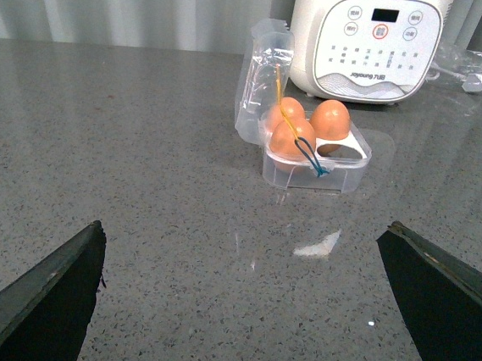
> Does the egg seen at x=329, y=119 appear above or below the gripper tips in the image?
above
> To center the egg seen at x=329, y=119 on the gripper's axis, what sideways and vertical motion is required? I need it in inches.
right 4.3 in / down 2.4 in
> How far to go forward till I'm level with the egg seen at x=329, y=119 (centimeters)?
approx. 23.8 cm
